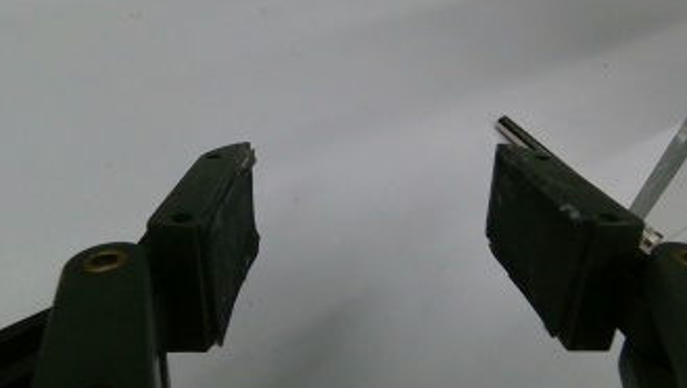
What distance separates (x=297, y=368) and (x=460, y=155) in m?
0.099

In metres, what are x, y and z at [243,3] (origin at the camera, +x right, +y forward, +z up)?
(-0.049, 0.219, 0.094)

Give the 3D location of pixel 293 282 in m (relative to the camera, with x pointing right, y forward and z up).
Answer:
(-0.015, 0.141, -0.027)

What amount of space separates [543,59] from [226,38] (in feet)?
0.492

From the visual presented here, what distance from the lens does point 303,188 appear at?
16.1 cm

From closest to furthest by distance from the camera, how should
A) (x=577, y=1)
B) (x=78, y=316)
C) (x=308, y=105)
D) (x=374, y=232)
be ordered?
1. (x=78, y=316)
2. (x=374, y=232)
3. (x=308, y=105)
4. (x=577, y=1)

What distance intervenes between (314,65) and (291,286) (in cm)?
10.3

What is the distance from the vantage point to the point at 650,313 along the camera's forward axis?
6.9 centimetres

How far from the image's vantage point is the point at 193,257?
75mm

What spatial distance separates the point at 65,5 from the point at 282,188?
0.145 metres

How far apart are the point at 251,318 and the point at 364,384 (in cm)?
3.7

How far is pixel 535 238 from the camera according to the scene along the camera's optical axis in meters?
0.090

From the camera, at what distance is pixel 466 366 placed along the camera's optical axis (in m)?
0.132

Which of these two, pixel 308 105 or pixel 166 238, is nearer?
pixel 166 238

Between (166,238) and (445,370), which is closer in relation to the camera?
(166,238)

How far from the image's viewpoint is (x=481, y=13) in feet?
0.759

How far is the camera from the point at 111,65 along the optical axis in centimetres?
18.7

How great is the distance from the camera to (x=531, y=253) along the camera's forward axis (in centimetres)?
9.1

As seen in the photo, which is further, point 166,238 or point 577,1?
point 577,1

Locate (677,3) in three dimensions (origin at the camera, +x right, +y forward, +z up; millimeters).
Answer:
(194, 257, 111)

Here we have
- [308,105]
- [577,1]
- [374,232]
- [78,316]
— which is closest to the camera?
[78,316]

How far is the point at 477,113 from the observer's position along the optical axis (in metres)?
0.190

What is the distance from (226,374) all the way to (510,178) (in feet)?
0.295
